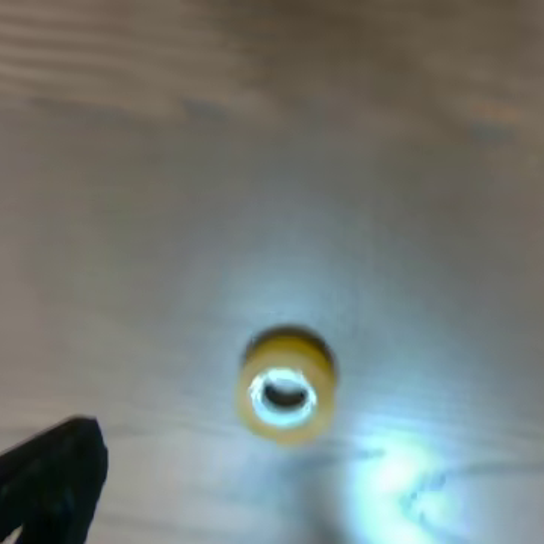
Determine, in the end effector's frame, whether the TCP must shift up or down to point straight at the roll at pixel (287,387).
down
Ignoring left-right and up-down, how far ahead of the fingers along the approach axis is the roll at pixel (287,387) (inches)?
5.7 in
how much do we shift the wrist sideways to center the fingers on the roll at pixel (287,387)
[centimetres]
2.2 cm to the left
